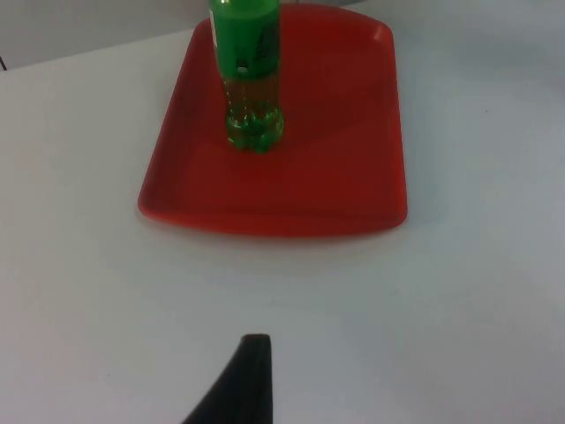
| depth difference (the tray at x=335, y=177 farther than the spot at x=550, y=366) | 0.130 m. |
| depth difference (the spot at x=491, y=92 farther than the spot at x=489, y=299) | 0.181 m. |
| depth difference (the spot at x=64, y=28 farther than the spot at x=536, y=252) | 0.181 m. |
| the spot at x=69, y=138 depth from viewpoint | 0.594 m. |
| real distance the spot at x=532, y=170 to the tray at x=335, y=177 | 0.200 m. |
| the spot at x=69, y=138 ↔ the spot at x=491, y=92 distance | 0.481 m. |
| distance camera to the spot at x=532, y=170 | 0.554 m. |
